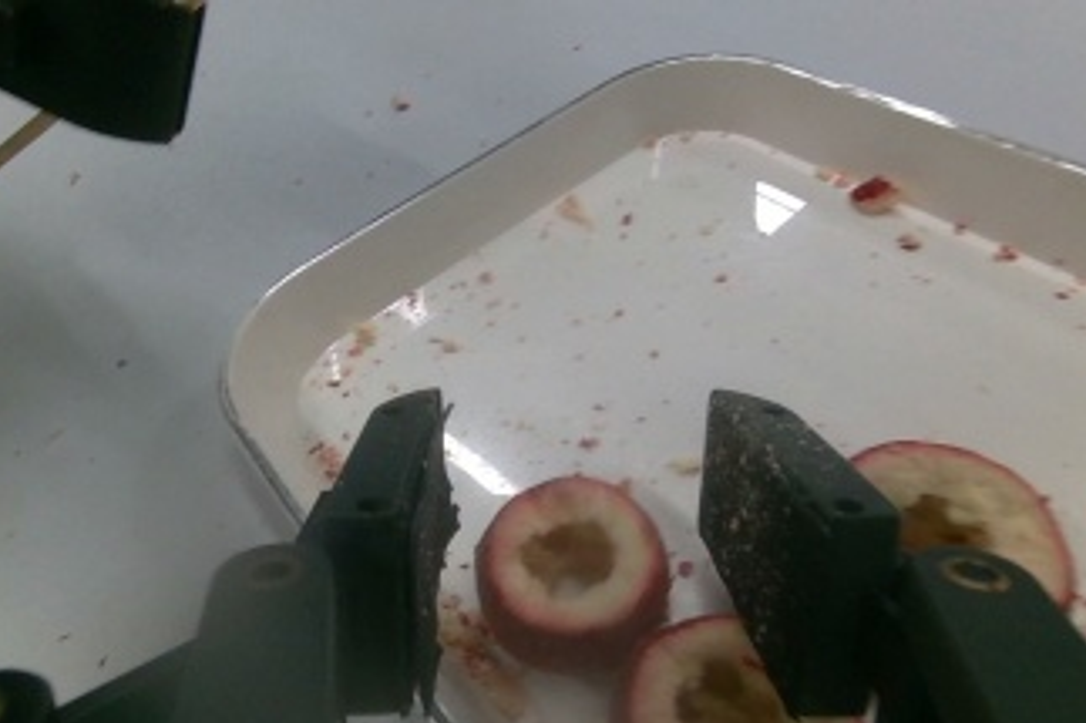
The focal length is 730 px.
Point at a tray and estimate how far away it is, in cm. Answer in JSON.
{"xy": [643, 263], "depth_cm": 16.2}
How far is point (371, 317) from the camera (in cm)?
16.7
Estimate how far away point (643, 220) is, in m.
0.171
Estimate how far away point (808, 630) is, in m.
0.067
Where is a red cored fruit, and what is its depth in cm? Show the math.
Location: (573, 566)
Edge pixels: (573, 479), (573, 670)
Apparent span = 670 - 479 = 191 px
Actual span ≈ 2.7 cm
Depth = focal length × actual span / apparent span = 730 × 2.7 / 191 = 10.3 cm
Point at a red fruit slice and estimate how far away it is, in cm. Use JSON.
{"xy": [970, 502], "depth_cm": 9.6}
